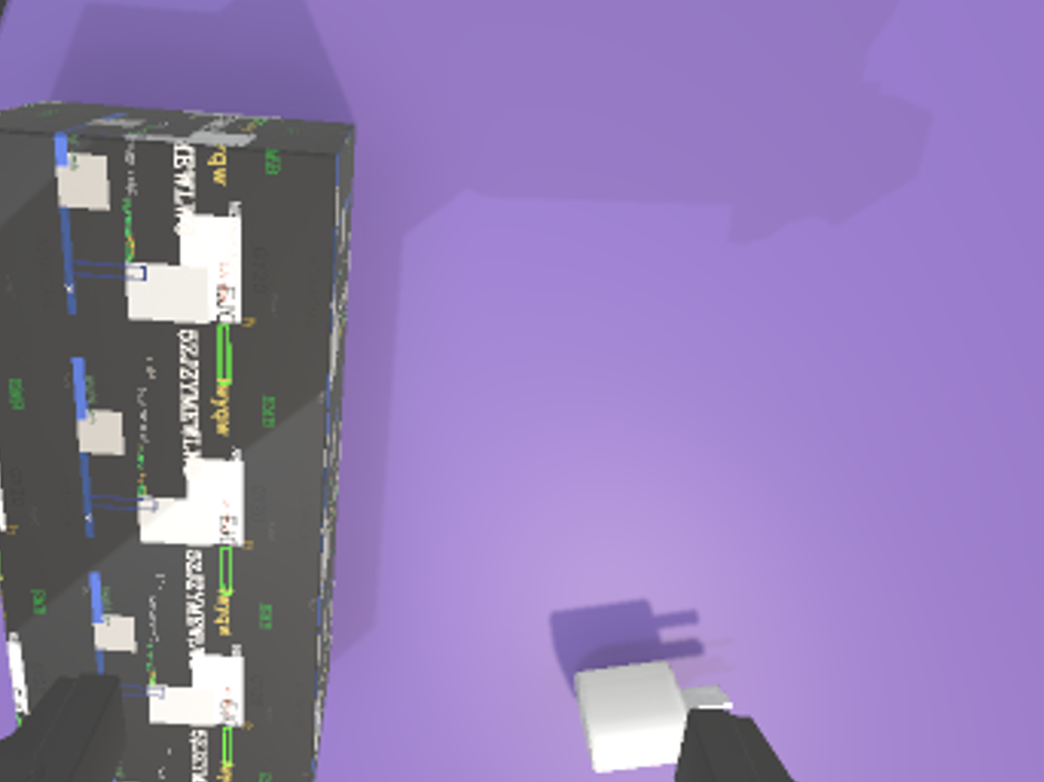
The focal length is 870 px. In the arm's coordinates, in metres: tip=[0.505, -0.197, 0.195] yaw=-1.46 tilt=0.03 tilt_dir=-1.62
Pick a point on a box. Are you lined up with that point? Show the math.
Box: pixel (163, 420)
Spot straight below the gripper: (406, 382)
Offset right in the picture ≈ -0.063 m
Offset up in the picture ≈ 0.013 m (measured parallel to the ground, though from here the point appears below the landing spot)
Picture right, in the arm's axes = (cos(yaw), sin(yaw)) = (cos(-1.46), sin(-1.46)) = (0.111, -0.994)
Picture up, in the arm's axes = (-sin(yaw), cos(yaw)) = (0.994, 0.111)
Move = offset right × picture right + offset up × picture up = -0.063 × (0.111, -0.994) + 0.013 × (0.994, 0.111) = (0.006, 0.064) m
New position = tip + move = (0.505, -0.197) + (0.006, 0.064) = (0.511, -0.133) m
Length of the move = √(0.006² + 0.064²) = 0.064 m
Lined up (within 0.02 m)? 0.064 ≥ 0.02, so no
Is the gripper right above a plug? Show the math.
Plug: pixel (639, 713)
Spot straight below the gripper: (406, 382)
Offset right in the picture ≈ 0.085 m
Offset up in the picture ≈ -0.109 m
Picture right, in the arm's axes = (cos(yaw), sin(yaw)) = (cos(-1.46), sin(-1.46)) = (0.111, -0.994)
Picture up, in the arm's axes = (-sin(yaw), cos(yaw)) = (0.994, 0.111)
Move = offset right × picture right + offset up × picture up = 0.085 × (0.111, -0.994) + (-0.109) × (0.994, 0.111) = (-0.099, -0.097) m
New position = tip + move = (0.505, -0.197) + (-0.099, -0.097) = (0.406, -0.294) m
Length of the move = √((-0.099)² + (-0.097)²) = 0.139 m
Lined up (within 0.02 m)? 0.139 ≥ 0.02, so no
